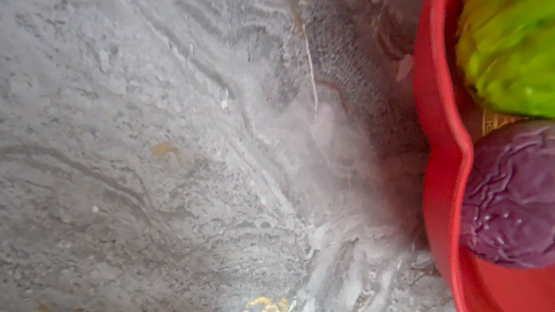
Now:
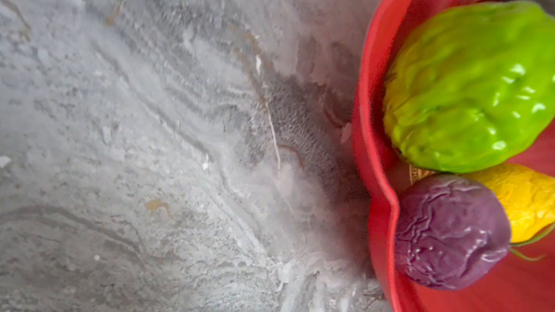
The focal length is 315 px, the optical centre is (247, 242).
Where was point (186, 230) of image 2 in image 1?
[199, 182]
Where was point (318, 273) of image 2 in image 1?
[357, 241]
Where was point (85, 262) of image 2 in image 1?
[81, 213]
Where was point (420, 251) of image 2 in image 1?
[490, 219]
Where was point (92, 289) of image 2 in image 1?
[90, 245]
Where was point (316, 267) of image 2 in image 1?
[355, 233]
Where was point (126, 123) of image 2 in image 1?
[127, 47]
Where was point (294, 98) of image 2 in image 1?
[340, 20]
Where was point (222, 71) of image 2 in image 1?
out of view
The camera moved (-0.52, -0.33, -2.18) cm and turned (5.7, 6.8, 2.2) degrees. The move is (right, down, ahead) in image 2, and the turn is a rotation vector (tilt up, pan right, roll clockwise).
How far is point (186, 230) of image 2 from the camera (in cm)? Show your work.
Match in image 1: (199, 182)
Lens distortion: small
Without the rotation = (199, 182) rotated by (-5.7, -6.8, -2.2) degrees = (159, 216)
Parallax in x = 159 - 186 = -27 px
Pixels from centre = 159 - 247 = -88 px
Depth = (focal length * move right - pixels from centre * move ahead) / parallax = (315 * (-0.52) - (-88) * (-2.18)) / (-27) = (-163.8 - 191.84) / (-27) = -355.64 / (-27) = 13.2 cm
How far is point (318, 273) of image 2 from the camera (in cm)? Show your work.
Match in image 1: (357, 241)
Lens distortion: small
Without the rotation = (357, 241) rotated by (-5.7, -6.8, -2.2) degrees = (317, 269)
Parallax in y = 269 - 273 = -4 px, too small to triangulate
Depth ≈ 17.2 cm
